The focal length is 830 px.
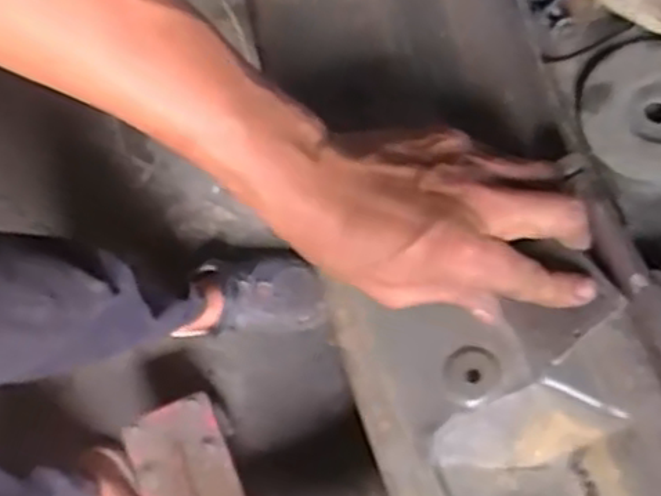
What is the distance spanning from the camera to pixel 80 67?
0.339 meters

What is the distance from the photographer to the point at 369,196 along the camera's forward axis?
0.383m

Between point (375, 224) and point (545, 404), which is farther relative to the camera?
point (545, 404)

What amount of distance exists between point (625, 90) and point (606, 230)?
9.8 centimetres

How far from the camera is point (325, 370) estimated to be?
1.197 metres

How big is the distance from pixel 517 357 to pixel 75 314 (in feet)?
1.443

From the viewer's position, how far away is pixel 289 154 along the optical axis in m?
0.381

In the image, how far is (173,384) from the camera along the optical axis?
4.074 ft

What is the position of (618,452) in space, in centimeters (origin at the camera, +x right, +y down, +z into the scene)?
(15.6, 11.1, 44.1)

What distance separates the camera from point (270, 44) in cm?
50.7

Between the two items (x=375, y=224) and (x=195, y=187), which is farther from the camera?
(x=195, y=187)

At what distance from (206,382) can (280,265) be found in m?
0.206

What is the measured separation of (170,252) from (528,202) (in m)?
0.935

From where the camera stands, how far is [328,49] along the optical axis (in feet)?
1.651

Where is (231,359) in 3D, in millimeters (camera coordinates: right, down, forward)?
(-140, 159, 1194)

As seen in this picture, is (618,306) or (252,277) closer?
(618,306)

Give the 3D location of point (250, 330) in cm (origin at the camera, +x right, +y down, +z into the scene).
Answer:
(-11.3, 11.8, 119.3)

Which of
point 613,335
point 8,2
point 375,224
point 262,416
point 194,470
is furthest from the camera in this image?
point 262,416

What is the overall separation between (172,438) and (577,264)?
2.552 ft

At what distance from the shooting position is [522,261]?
0.394m

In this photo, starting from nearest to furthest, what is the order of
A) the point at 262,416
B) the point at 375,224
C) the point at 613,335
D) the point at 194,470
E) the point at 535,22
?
the point at 375,224, the point at 613,335, the point at 535,22, the point at 194,470, the point at 262,416

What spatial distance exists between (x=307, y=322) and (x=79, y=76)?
0.868 m

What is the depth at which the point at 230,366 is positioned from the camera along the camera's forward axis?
1200mm
